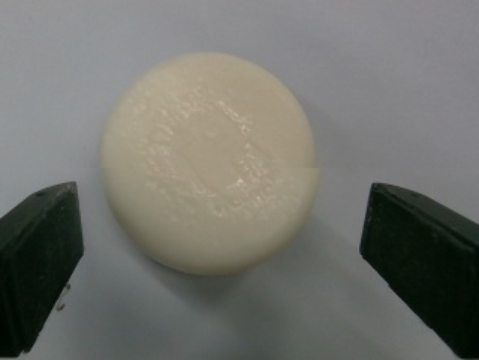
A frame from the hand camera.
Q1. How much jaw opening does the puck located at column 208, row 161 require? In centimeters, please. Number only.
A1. 6.1

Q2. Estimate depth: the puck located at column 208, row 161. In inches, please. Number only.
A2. 3.5

